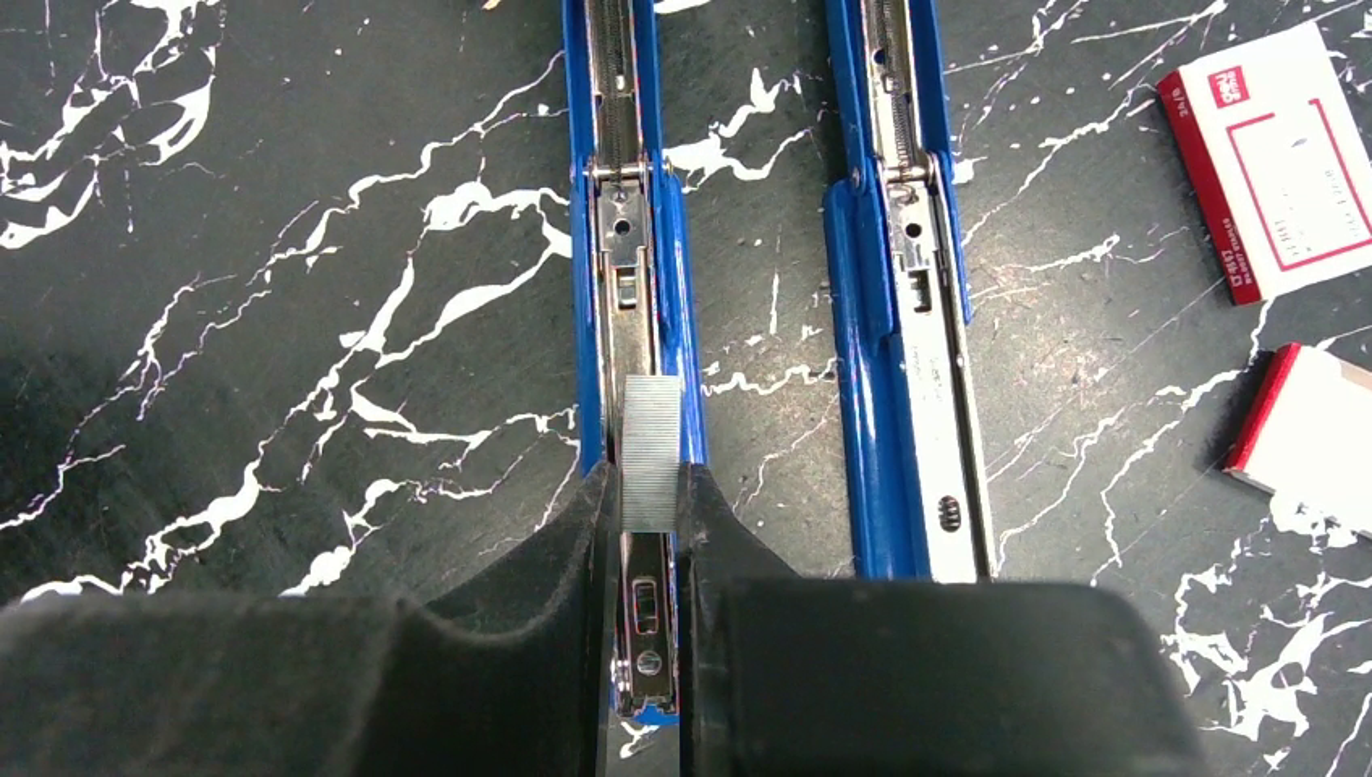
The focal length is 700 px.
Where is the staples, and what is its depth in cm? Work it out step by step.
Location: (652, 454)
Edge pixels: (648, 532), (652, 376)
Span in the image = √((652 − 648)² + (532 − 376)²) = 156 px
Physical span ≈ 3.3 cm
Distance = focal length × physical span / span in the image = 700 × 3.3 / 156 = 14.8 cm
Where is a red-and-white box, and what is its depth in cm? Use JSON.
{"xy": [1278, 154], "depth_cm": 18.9}
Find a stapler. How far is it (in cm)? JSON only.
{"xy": [644, 243], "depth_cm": 17.8}
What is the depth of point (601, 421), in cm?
18.4
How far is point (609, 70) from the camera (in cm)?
18.2
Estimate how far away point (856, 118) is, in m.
0.181
